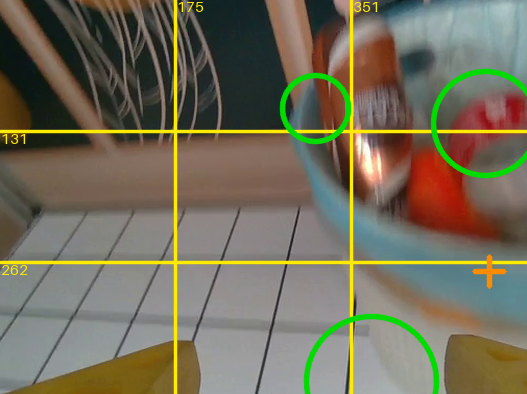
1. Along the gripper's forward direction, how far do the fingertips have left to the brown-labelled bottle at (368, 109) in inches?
7.2 inches
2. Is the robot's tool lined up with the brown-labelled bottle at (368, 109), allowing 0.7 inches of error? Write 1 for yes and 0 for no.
0
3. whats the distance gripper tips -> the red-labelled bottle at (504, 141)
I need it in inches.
7.4 inches
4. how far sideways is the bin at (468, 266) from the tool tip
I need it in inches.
Right by 2.7 inches
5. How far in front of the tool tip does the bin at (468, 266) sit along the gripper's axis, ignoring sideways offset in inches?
3.3 inches
